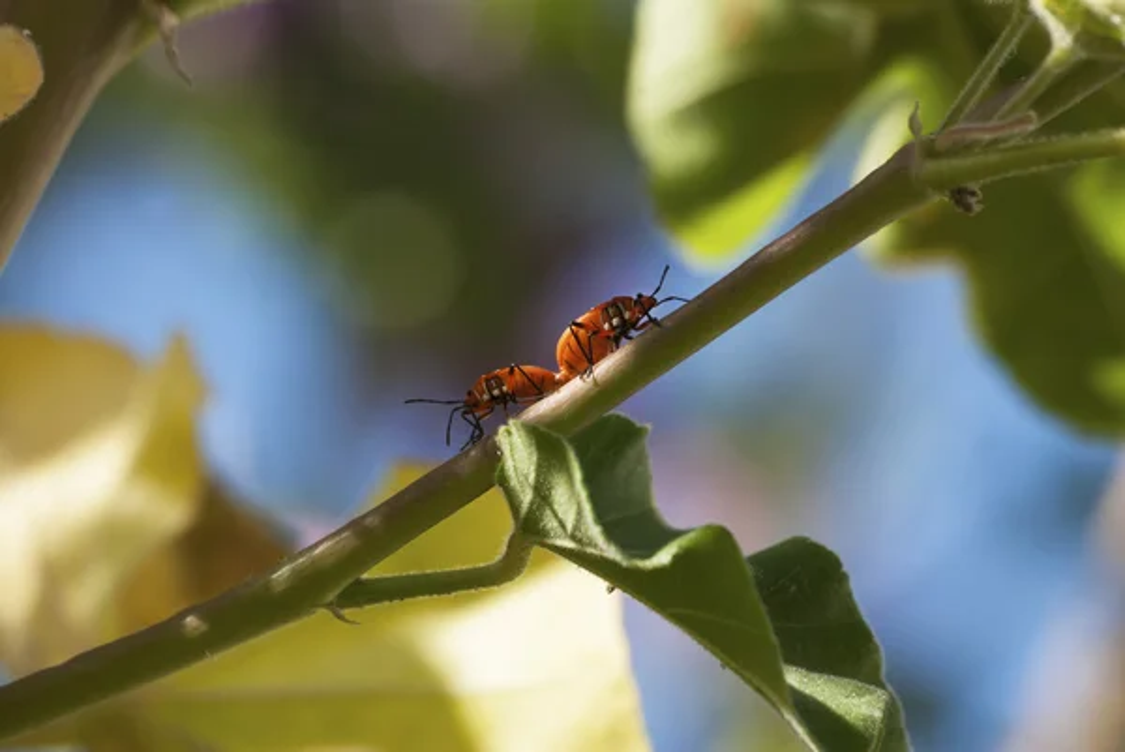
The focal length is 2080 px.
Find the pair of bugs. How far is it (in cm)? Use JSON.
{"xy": [569, 355], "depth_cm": 16.4}
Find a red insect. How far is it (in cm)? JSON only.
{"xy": [497, 396], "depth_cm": 17.5}
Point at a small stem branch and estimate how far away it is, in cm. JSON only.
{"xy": [437, 580], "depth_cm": 14.1}
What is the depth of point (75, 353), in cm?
22.4
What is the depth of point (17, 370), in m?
0.224
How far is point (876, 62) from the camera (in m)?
0.255
